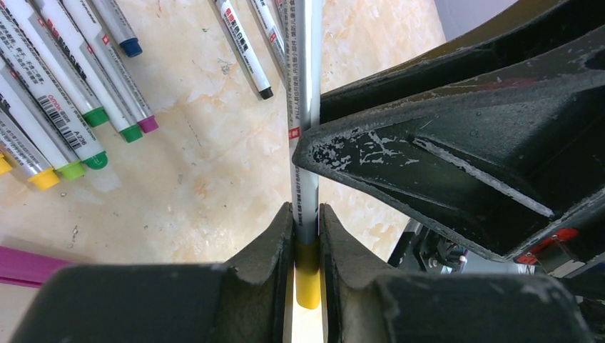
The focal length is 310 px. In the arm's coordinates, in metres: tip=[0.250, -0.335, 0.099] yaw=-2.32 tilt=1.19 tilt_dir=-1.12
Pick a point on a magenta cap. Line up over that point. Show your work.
Magenta cap: pixel (148, 124)
Going straight down, the gripper lands at: (307, 211)
Gap right in the image ≈ -0.056 m
Gap up in the image ≈ 0.049 m
Image right, in the arm's axes = (cos(yaw), sin(yaw)) = (cos(-2.32), sin(-2.32)) = (-0.681, -0.732)
Image up, in the arm's axes = (-sin(yaw), cos(yaw)) = (0.732, -0.681)
Move = gap right · image right + gap up · image up = -0.056 · (-0.681, -0.732) + 0.049 · (0.732, -0.681) = (0.074, 0.008) m
Target = tip + move = (0.250, -0.335) + (0.074, 0.008) = (0.324, -0.327) m
Length of the move = √(0.074² + 0.008²) = 0.074 m
Lined up before the move (within 0.02 m)? 0.074 ≥ 0.02, so no
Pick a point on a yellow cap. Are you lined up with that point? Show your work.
Yellow cap: pixel (305, 251)
Going straight down, the gripper lands at: (307, 211)
Gap right in the image ≈ -0.019 m
Gap up in the image ≈ -0.016 m
Image right, in the arm's axes = (cos(yaw), sin(yaw)) = (cos(-2.32), sin(-2.32)) = (-0.681, -0.732)
Image up, in the arm's axes = (-sin(yaw), cos(yaw)) = (0.732, -0.681)
Move = gap right · image right + gap up · image up = -0.019 · (-0.681, -0.732) + (-0.016) · (0.732, -0.681) = (0.001, 0.025) m
Target = tip + move = (0.250, -0.335) + (0.001, 0.025) = (0.251, -0.310) m
Length of the move = √(0.001² + 0.025²) = 0.025 m
Lined up (within 0.02 m)? 0.025 ≥ 0.02, so no
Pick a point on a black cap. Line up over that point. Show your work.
Black cap: pixel (265, 93)
Going straight down, the gripper lands at: (307, 211)
Gap right in the image ≈ 0.026 m, ignoring height (the point only appears left of the landing spot because of the viewpoint)
Gap up in the image ≈ 0.094 m
Image right, in the arm's axes = (cos(yaw), sin(yaw)) = (cos(-2.32), sin(-2.32)) = (-0.681, -0.732)
Image up, in the arm's axes = (-sin(yaw), cos(yaw)) = (0.732, -0.681)
Move = gap right · image right + gap up · image up = 0.026 · (-0.681, -0.732) + 0.094 · (0.732, -0.681) = (0.051, -0.083) m
Target = tip + move = (0.250, -0.335) + (0.051, -0.083) = (0.301, -0.418) m
Length of the move = √(0.051² + (-0.083)²) = 0.097 m
Lined up before the move (within 0.02 m)? 0.097 ≥ 0.02, so no
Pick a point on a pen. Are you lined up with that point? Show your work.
Pen: pixel (240, 33)
Going straight down, the gripper lands at: (307, 211)
Gap right in the image ≈ -0.001 m
Gap up in the image ≈ 0.130 m
Image right, in the arm's axes = (cos(yaw), sin(yaw)) = (cos(-2.32), sin(-2.32)) = (-0.681, -0.732)
Image up, in the arm's axes = (-sin(yaw), cos(yaw)) = (0.732, -0.681)
Move = gap right · image right + gap up · image up = -0.001 · (-0.681, -0.732) + 0.130 · (0.732, -0.681) = (0.096, -0.088) m
Target = tip + move = (0.250, -0.335) + (0.096, -0.088) = (0.346, -0.423) m
Length of the move = √(0.096² + (-0.088)²) = 0.130 m
Lined up (within 0.02 m)? 0.130 ≥ 0.02, so no
